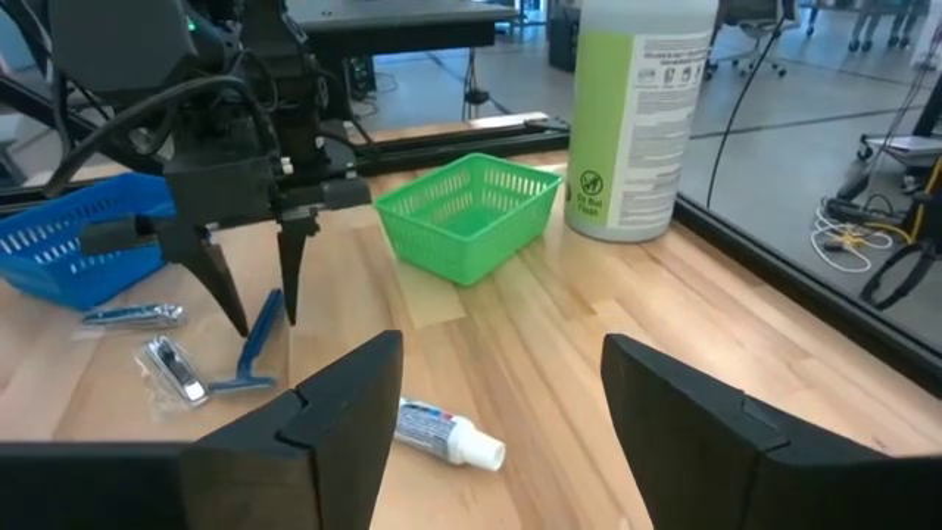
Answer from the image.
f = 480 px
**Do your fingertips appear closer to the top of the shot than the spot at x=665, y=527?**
yes

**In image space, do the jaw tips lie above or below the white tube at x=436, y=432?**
above

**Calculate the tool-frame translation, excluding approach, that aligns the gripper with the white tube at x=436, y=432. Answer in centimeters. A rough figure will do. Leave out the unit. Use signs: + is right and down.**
(-3, 12)

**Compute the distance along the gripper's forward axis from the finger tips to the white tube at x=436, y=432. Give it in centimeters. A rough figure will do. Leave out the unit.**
11

